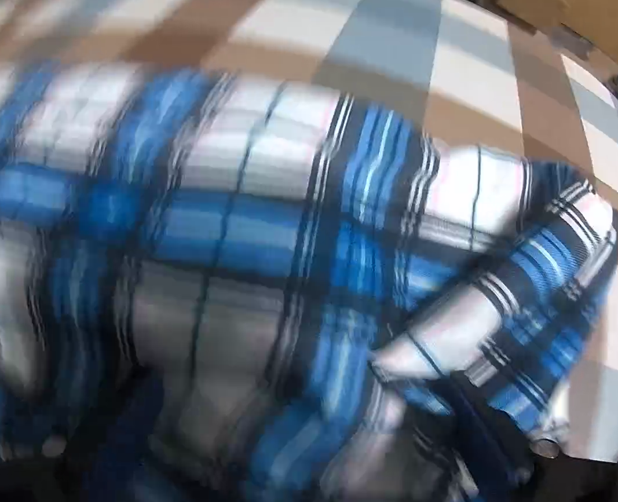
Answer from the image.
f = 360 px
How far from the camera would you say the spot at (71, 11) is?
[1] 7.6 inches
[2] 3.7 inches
[1] 7.6 inches
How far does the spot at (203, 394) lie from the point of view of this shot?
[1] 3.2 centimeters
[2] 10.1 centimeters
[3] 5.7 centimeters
[2] 10.1 centimeters
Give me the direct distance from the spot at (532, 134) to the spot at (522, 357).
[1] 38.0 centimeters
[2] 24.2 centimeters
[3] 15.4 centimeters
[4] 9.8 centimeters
[3] 15.4 centimeters
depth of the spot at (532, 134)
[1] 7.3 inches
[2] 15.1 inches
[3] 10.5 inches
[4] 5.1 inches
[1] 7.3 inches
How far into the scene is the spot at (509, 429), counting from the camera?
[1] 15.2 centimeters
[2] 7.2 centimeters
[2] 7.2 centimeters
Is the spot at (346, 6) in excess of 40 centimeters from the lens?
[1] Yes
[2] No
[2] No
